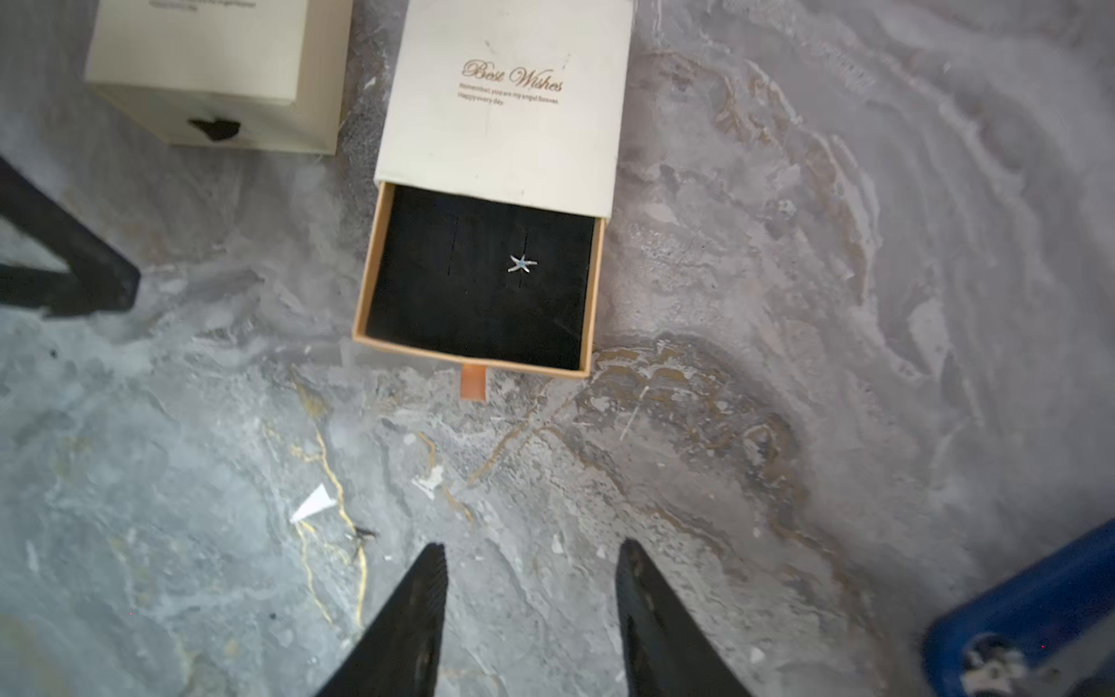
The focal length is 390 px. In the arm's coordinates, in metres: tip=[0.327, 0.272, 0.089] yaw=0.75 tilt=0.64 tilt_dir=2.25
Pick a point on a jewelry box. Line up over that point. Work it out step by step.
Jewelry box: at (507, 102)
Spot straight below the gripper: (528, 501)
Error right in the picture ≈ -0.012 m
Error up in the picture ≈ 0.149 m
Picture right, in the arm's axes = (cos(yaw), sin(yaw)) = (cos(0.75), sin(0.75)) = (0.732, 0.682)
Picture up, in the arm's axes = (-sin(yaw), cos(yaw)) = (-0.682, 0.732)
Move = error right × picture right + error up × picture up = -0.012 × (0.732, 0.682) + 0.149 × (-0.682, 0.732) = (-0.110, 0.101) m
Goal = tip + move = (0.327, 0.272) + (-0.110, 0.101) = (0.217, 0.373) m
Distance to move = √((-0.110)² + 0.101²) = 0.149 m
Already lined up (within 0.02 m)? 0.149 ≥ 0.02, so no
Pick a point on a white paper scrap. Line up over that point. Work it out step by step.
White paper scrap: at (314, 504)
Spot straight below the gripper: (528, 501)
Error right in the picture ≈ -0.091 m
Error up in the picture ≈ -0.001 m
Picture right, in the arm's axes = (cos(yaw), sin(yaw)) = (cos(0.75), sin(0.75)) = (0.732, 0.682)
Picture up, in the arm's axes = (-sin(yaw), cos(yaw)) = (-0.682, 0.732)
Move = error right × picture right + error up × picture up = -0.091 × (0.732, 0.682) + (-0.001) × (-0.682, 0.732) = (-0.066, -0.063) m
Goal = tip + move = (0.327, 0.272) + (-0.066, -0.063) = (0.261, 0.209) m
Distance to move = √((-0.066)² + (-0.063)²) = 0.091 m
Already lined up (within 0.02 m)? 0.091 ≥ 0.02, so no
